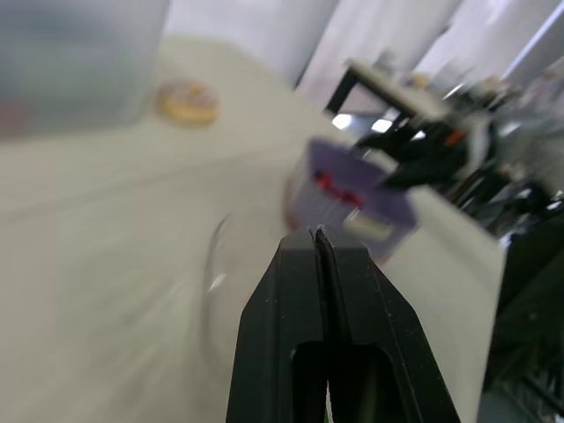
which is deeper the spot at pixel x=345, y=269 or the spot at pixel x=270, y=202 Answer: Of the two, the spot at pixel x=345, y=269 and the spot at pixel x=270, y=202, the farther is the spot at pixel x=270, y=202.
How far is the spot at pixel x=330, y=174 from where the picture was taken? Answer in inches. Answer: The range from the camera to the spot at pixel x=330, y=174 is 18.8in.
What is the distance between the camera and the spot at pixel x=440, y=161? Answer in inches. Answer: The distance between the lens and the spot at pixel x=440, y=161 is 13.8in.
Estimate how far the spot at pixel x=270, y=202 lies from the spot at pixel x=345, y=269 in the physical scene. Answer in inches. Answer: The spot at pixel x=345, y=269 and the spot at pixel x=270, y=202 are 14.2in apart.
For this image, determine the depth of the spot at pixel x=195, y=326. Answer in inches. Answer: The image puts the spot at pixel x=195, y=326 at a depth of 10.3in.
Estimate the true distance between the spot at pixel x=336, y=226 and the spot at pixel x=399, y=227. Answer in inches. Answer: As the crow flies, the spot at pixel x=336, y=226 to the spot at pixel x=399, y=227 is 2.6in.
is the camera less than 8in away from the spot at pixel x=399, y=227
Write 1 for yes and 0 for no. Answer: 0
